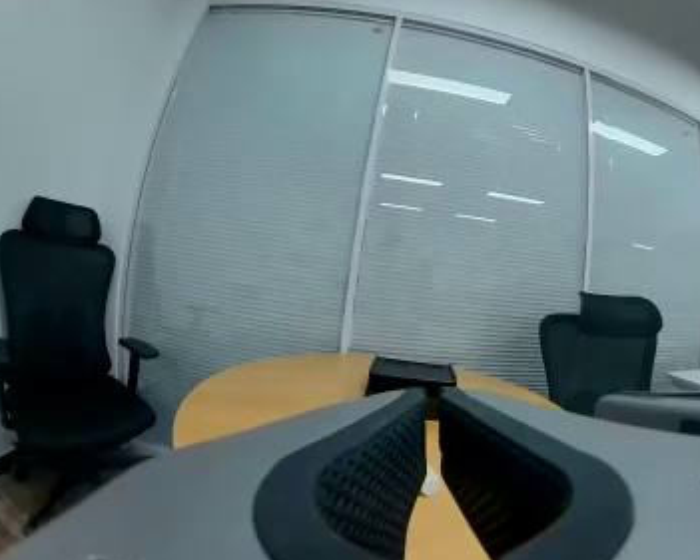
> how far is it the spot at (332, 305) to the spot at (655, 276)
Measure in cm.
The distance from the spot at (332, 305) to the spot at (655, 276) is 173 cm.
> What's the depth of the spot at (443, 321) in this frame (cm)?
Seen from the camera, the spot at (443, 321) lies at a depth of 122 cm.
> Depth reading at the spot at (521, 248) (cm)?
Seen from the camera, the spot at (521, 248) lies at a depth of 118 cm.
> Looking at this photo, what's the depth of the spot at (252, 184) (cm)?
The distance between the camera and the spot at (252, 184) comes out to 129 cm.
> What's the depth to the spot at (180, 170) (cm)?
Looking through the camera, the spot at (180, 170) is about 133 cm away.
> Depth to the spot at (332, 305), please. Measure in cm.
The spot at (332, 305) has a depth from the camera of 126 cm.
> In three-dimensional space, how far apart are the spot at (180, 170) and the spot at (589, 166) (cm)?
Between the spot at (180, 170) and the spot at (589, 166), the distance is 200 cm.
> the depth at the spot at (655, 276) (cm)?
The depth of the spot at (655, 276) is 112 cm.
